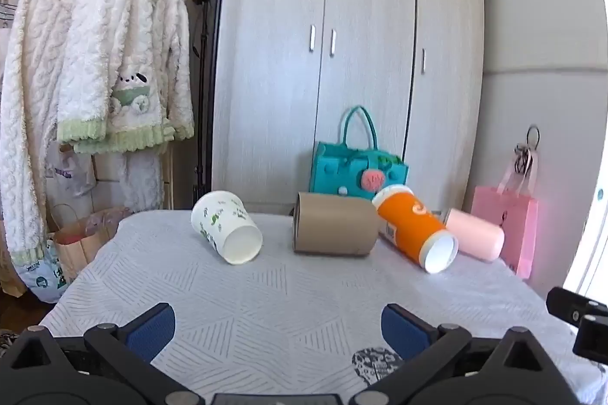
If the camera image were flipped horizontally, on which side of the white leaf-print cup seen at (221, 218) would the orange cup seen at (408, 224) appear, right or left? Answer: left
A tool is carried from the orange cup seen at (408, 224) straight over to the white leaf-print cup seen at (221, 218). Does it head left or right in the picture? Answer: left
